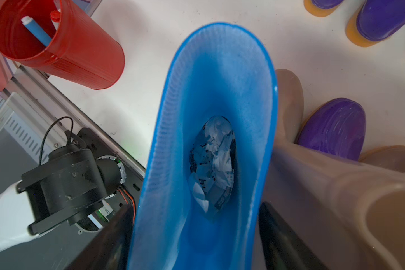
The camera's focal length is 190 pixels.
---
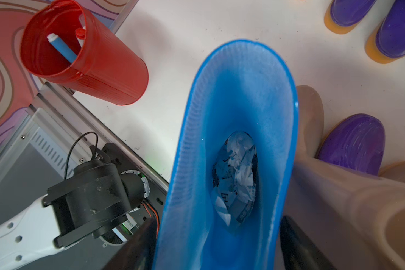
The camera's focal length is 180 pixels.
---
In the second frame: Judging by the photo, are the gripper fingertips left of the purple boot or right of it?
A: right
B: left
B: left
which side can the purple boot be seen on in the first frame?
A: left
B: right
B: right
